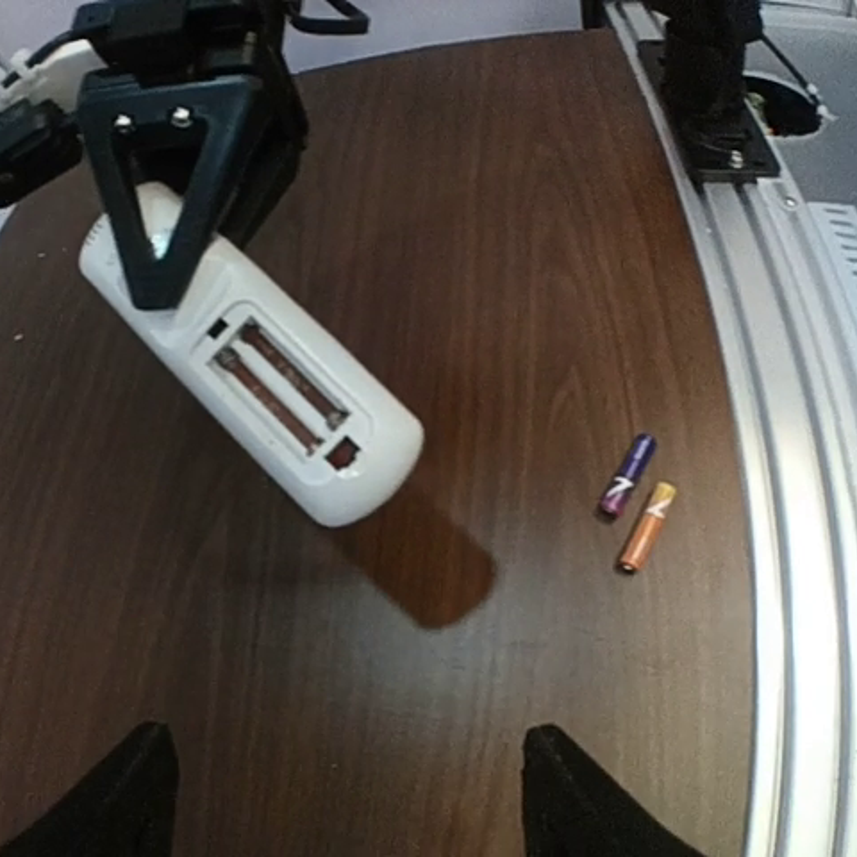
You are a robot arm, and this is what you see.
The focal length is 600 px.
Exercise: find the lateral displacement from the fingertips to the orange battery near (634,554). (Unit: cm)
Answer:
right: 12.6
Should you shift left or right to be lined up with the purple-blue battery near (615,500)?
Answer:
right
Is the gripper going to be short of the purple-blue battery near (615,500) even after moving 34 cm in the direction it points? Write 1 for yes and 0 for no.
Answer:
0
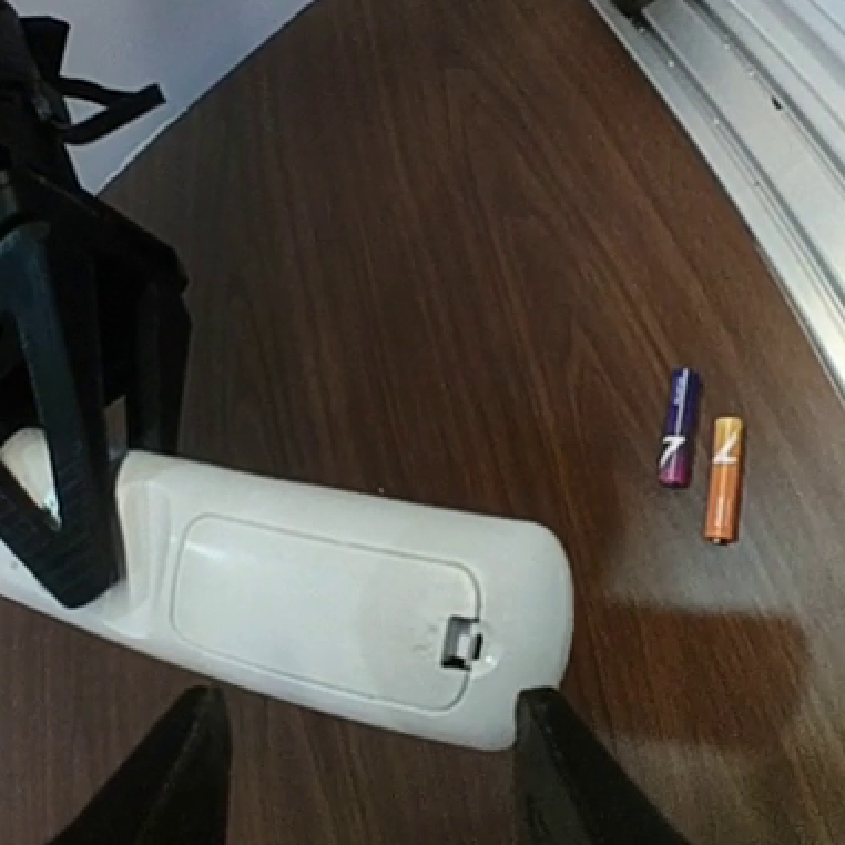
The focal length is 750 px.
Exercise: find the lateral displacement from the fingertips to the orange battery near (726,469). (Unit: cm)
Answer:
right: 12.4
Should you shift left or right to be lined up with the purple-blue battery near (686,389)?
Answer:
right
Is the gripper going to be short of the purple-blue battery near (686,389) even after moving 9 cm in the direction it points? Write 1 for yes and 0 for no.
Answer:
1
